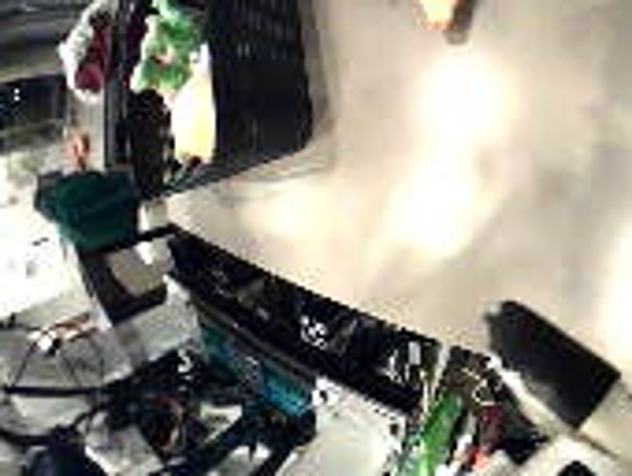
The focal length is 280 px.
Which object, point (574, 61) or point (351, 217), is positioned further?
point (351, 217)

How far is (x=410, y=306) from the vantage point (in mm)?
313

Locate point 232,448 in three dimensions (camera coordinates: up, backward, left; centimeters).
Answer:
(-56.9, -68.4, 27.1)

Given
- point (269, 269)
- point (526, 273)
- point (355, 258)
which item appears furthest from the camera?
point (269, 269)

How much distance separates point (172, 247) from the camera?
5.270 ft

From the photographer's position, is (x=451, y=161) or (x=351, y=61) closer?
(x=451, y=161)

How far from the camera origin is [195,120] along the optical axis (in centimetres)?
27.2

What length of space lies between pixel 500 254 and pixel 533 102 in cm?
14.8

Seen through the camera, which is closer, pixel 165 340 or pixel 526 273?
pixel 526 273

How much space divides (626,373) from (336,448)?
363 mm

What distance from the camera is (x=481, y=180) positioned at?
0.734 feet

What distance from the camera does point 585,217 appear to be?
16.6 centimetres

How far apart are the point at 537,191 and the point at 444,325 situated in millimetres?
181

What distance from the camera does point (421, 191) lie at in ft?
0.88

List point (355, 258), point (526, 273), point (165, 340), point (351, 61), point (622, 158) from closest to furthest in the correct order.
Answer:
point (622, 158)
point (526, 273)
point (351, 61)
point (355, 258)
point (165, 340)

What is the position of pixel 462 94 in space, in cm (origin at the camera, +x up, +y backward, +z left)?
(13.5, -21.4, -12.7)

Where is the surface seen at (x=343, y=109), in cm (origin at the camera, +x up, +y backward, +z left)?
(14.5, -30.4, -2.6)

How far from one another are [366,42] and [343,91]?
59 mm

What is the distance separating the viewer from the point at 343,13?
27.2 cm

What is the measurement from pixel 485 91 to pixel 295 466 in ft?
1.62

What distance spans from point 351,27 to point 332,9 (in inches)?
1.68

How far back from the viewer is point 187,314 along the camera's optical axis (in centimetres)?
60.8

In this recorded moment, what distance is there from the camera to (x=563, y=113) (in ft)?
0.52
